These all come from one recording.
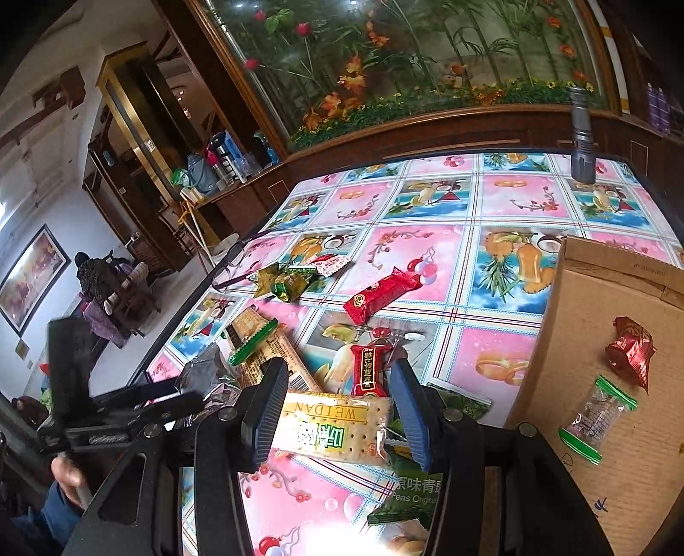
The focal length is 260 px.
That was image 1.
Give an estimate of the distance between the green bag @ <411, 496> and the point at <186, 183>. 83.9 inches.
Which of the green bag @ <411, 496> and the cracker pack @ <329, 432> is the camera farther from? The cracker pack.
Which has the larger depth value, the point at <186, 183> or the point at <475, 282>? The point at <186, 183>.
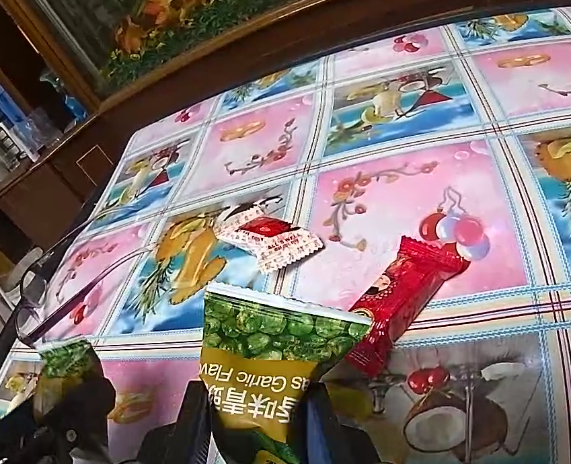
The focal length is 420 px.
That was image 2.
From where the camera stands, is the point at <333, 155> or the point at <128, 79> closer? The point at <333, 155>.
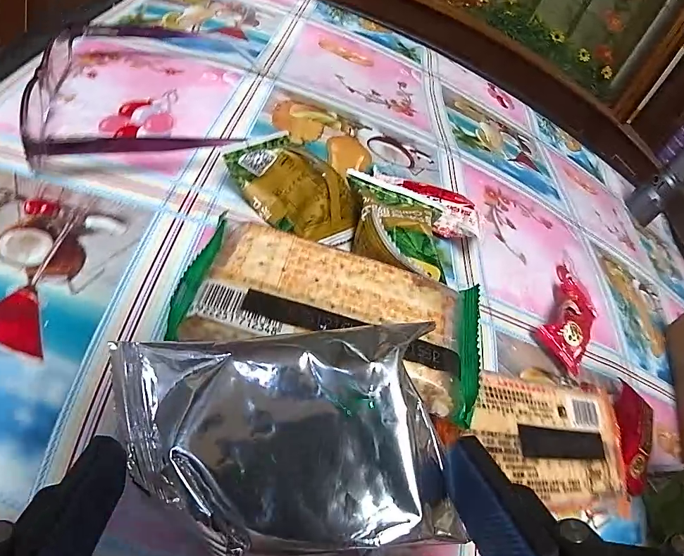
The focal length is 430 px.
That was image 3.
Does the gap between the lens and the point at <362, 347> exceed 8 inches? No.
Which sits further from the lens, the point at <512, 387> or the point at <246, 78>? The point at <246, 78>.
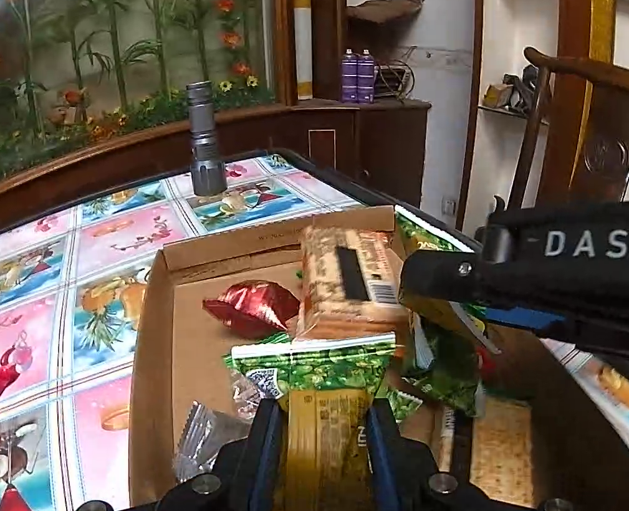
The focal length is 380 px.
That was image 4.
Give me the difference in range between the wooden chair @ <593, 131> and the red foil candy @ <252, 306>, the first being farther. 15.1 inches.
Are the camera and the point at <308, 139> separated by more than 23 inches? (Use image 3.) No.
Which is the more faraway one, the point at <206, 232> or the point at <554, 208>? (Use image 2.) The point at <206, 232>.
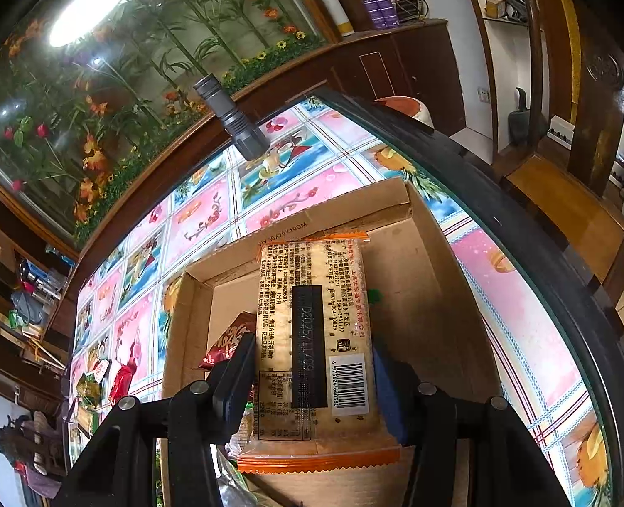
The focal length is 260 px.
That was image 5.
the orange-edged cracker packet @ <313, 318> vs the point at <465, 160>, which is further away The point at <465, 160>.
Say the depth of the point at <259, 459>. 2.9 inches.
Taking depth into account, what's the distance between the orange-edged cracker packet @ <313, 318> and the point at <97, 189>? 54.9 inches.
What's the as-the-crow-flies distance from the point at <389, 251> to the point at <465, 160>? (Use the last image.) 4.8 inches.
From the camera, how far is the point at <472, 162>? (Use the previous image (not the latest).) 47.3 inches.
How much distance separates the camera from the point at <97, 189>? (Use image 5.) 36.2 inches.
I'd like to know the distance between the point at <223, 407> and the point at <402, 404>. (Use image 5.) 2.3 inches.
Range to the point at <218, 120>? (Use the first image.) 59.7 inches.
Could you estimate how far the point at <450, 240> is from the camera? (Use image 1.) 10.9 inches.
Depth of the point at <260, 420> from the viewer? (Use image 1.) 2.9 inches.
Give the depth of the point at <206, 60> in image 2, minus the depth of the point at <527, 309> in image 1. 38.0 inches.
